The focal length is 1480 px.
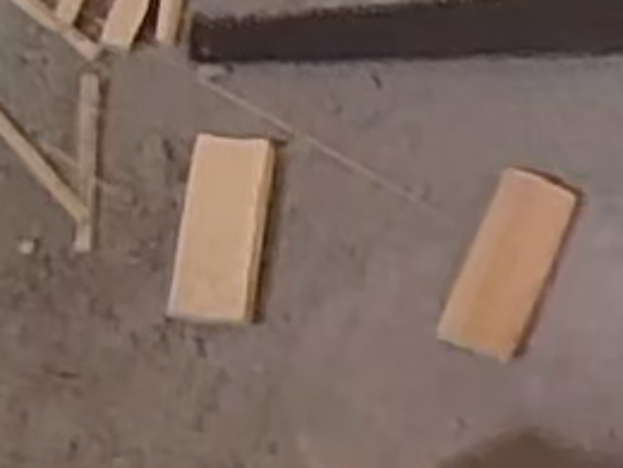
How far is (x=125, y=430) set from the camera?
44.9 centimetres

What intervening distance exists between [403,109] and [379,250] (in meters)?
0.053

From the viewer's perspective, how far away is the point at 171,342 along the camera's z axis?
1.514 feet

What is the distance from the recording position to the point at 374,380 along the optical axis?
457 millimetres

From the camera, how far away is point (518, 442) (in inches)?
17.64

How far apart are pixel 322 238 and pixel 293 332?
34 millimetres

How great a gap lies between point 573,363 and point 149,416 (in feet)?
0.434

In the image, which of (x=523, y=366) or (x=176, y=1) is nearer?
(x=523, y=366)

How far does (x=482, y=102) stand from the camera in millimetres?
496

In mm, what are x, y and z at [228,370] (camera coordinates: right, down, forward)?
(-26, 42, 458)

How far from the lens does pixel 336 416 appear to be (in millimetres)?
452

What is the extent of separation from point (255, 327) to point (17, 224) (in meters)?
0.084

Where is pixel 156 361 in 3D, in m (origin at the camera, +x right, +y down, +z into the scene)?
(-0.048, 0.039, 0.459)

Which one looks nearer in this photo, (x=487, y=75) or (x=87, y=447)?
(x=87, y=447)

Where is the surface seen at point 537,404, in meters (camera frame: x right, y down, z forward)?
(0.070, 0.052, 0.455)

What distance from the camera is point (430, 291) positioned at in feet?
1.539

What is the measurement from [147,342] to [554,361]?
0.417 ft

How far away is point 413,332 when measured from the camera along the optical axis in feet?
1.522

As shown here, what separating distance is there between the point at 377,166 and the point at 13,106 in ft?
0.403

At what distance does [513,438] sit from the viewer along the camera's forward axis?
0.449m
